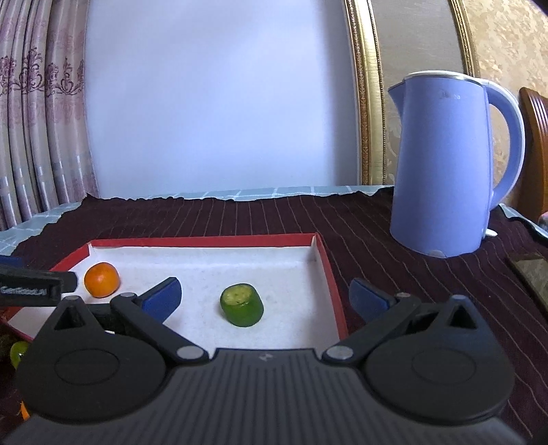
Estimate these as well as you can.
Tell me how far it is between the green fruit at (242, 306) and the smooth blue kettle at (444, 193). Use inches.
10.1 inches

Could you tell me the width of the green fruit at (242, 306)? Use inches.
Just about 1.2 inches.

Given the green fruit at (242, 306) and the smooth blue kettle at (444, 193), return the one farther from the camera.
The smooth blue kettle, it's more distant.

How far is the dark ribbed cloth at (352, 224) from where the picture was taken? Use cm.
38.3 centimetres or so.

